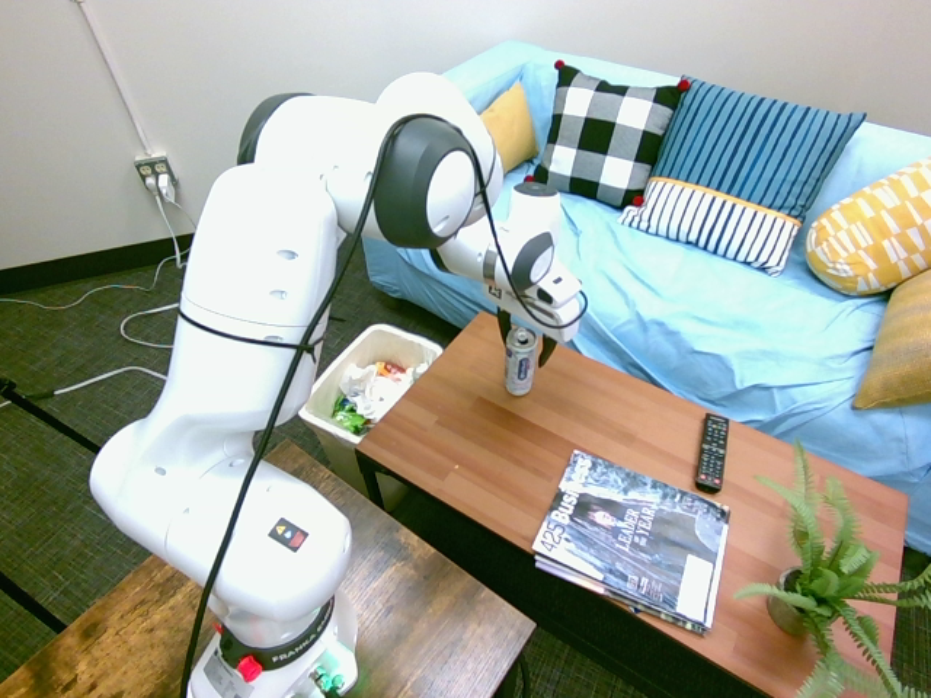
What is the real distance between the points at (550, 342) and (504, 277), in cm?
23.1
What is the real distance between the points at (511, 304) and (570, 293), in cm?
13.5
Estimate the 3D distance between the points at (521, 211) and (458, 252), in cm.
10.9
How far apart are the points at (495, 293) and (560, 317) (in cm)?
15.9
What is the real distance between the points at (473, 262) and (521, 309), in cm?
20.0
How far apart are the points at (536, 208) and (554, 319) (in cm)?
20.1
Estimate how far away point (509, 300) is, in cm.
103.0
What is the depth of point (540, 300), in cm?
94.3
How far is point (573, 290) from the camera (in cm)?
93.6
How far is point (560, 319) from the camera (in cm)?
94.2
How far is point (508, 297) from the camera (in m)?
1.029
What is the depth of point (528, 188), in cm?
85.7
